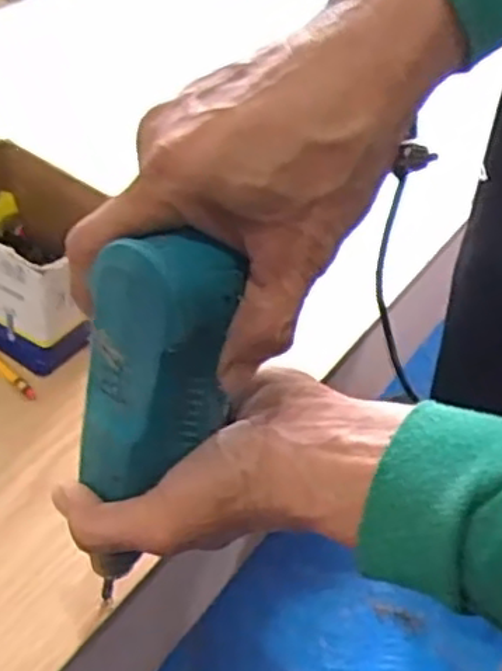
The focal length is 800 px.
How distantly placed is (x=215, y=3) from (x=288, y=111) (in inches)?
41.28

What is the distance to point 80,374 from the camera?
580 mm

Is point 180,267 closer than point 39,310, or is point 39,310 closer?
point 180,267

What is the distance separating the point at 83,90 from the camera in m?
1.118

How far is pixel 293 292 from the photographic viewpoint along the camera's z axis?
0.318m

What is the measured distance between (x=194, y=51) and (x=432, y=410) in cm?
106.3

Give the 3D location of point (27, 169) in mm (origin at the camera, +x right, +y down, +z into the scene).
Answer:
(-169, -125, 602)

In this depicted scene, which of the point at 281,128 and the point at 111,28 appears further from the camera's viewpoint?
the point at 111,28

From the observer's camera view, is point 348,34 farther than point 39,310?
No

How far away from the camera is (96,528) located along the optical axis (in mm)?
354

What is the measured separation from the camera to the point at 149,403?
32.7cm

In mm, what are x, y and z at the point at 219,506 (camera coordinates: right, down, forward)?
(-14, 73, 340)

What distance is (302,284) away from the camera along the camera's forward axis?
1.041 feet

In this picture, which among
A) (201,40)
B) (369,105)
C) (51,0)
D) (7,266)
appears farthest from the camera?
(201,40)

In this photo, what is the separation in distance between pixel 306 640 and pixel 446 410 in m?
0.373

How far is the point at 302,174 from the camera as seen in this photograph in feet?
0.989

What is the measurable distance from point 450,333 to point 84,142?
71.6 cm

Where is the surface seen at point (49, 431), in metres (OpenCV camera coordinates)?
(-0.140, 0.067, 0.546)

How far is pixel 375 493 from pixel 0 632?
25.1 cm

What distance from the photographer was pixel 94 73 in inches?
44.28

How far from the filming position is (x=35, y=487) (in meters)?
0.517

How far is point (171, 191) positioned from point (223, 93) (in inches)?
1.79

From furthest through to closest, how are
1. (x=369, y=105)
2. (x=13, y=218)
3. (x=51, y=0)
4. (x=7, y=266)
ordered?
(x=51, y=0) > (x=13, y=218) > (x=7, y=266) > (x=369, y=105)
